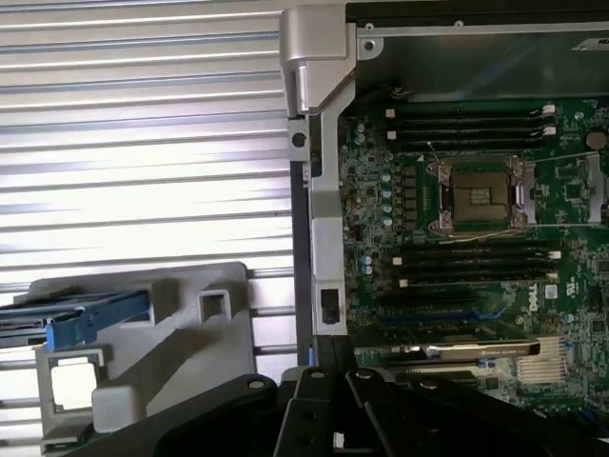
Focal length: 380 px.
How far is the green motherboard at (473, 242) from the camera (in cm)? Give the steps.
Physical size ≈ 26.7 cm
Edge pixels: (473, 102), (473, 378)
Size in the image = 378 - 102 = 276 px
Distance = focal length * physical size / size in the image = 380 * 26.7 / 276 = 36.8 cm
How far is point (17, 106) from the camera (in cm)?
37.6
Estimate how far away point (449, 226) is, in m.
0.35
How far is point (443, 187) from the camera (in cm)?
35.7
